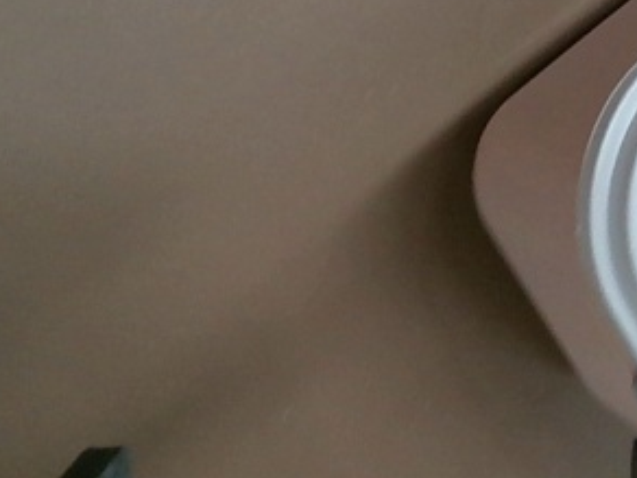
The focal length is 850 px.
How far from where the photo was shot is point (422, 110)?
0.40 meters

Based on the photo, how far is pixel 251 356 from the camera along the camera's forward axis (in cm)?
39.5

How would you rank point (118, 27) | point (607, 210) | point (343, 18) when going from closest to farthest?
point (607, 210) → point (118, 27) → point (343, 18)

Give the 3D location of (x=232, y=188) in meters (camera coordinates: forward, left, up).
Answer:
(0.378, 0.036, 0.023)

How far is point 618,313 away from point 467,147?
0.489ft

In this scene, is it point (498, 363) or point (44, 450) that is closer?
point (44, 450)

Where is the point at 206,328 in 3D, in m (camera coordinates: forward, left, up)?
(0.385, 0.047, -0.038)

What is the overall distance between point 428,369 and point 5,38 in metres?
0.24

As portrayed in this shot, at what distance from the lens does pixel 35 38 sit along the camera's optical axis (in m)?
0.34

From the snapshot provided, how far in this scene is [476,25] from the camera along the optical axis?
403mm

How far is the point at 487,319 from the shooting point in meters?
0.43

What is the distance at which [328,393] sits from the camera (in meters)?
0.41

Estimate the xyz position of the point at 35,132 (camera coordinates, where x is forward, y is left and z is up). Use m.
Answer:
(0.349, 0.110, 0.043)

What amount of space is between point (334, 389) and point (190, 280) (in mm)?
88

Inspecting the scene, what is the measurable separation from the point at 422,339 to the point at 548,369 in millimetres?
80

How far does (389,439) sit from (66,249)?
6.98 inches

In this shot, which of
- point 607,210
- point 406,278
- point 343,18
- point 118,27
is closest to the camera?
point 607,210

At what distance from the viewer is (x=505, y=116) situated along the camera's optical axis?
37.6cm

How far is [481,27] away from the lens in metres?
0.40

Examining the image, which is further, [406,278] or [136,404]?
[406,278]

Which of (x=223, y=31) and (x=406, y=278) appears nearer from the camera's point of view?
(x=223, y=31)

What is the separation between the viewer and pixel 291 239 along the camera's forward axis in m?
0.39

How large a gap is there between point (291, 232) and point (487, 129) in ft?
0.33
